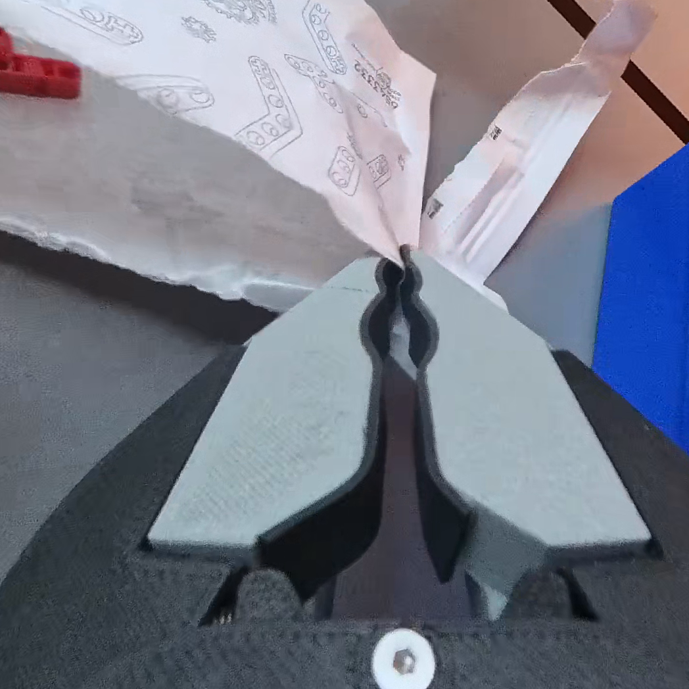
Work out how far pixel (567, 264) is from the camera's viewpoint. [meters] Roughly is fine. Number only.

0.23

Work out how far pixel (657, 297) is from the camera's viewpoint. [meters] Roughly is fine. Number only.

0.19

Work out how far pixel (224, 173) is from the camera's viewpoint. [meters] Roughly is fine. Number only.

0.13

